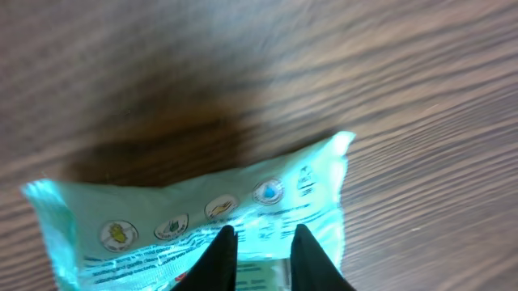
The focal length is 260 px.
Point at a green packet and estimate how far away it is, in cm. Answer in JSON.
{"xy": [128, 234], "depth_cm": 11.5}
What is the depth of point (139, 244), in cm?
11.6
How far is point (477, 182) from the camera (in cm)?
15.3
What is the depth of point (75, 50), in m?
0.11
